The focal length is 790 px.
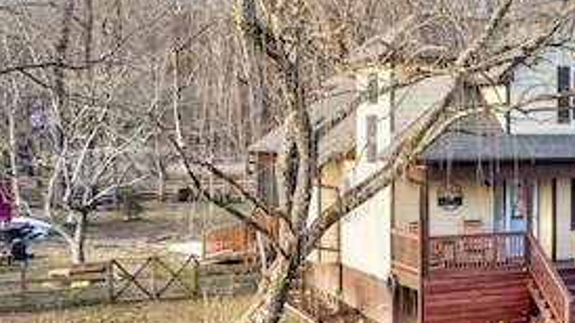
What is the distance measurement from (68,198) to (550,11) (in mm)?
15145

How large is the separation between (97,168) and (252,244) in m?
4.53

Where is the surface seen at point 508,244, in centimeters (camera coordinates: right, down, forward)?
(422, 159, 1466)

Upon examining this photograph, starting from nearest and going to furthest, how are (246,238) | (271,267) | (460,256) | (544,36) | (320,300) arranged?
(544,36) → (271,267) → (460,256) → (320,300) → (246,238)

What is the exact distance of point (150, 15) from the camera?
27.1 m

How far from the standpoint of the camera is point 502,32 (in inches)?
367

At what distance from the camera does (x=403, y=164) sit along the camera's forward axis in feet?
23.9

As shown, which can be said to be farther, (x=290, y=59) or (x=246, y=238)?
(x=246, y=238)

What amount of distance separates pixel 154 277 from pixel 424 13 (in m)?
13.1

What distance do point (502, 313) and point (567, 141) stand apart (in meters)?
3.73

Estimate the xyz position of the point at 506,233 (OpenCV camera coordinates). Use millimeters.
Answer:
(4040, 1345, 14179)

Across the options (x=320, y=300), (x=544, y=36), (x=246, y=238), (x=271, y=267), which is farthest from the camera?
(x=246, y=238)

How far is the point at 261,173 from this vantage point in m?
21.2

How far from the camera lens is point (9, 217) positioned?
3342 cm

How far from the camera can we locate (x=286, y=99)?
7169mm

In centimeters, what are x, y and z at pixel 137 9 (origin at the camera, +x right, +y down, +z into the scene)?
(-530, -554, 3020)

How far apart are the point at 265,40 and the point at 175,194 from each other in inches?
1225

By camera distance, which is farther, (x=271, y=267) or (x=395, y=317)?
(x=395, y=317)

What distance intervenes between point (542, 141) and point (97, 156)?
40.5 ft

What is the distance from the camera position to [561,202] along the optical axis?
1586 centimetres

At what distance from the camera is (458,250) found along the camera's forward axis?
14.3m

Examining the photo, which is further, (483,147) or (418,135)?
(483,147)

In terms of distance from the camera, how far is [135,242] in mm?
27542
